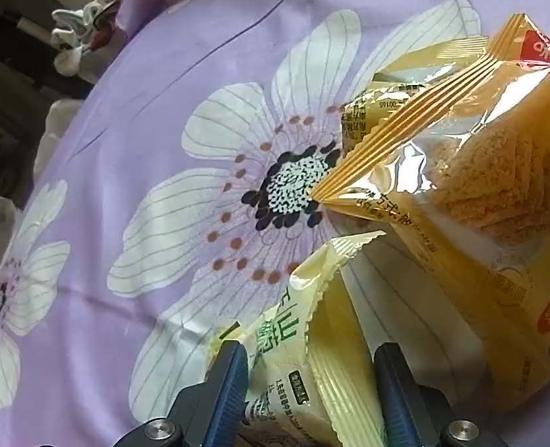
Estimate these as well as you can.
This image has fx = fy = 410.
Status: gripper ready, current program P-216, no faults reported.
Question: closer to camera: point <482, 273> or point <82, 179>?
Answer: point <482, 273>

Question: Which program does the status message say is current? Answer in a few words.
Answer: P-216

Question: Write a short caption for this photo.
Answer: Gripper reaching for packaged snacks

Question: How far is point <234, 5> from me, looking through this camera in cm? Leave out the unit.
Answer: 34.7

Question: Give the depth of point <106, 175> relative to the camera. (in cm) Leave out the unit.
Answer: 30.7

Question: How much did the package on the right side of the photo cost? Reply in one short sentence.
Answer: I can't tell its price from the photo.

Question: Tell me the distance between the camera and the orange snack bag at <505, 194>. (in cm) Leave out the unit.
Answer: 8.2

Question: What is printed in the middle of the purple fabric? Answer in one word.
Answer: Flower

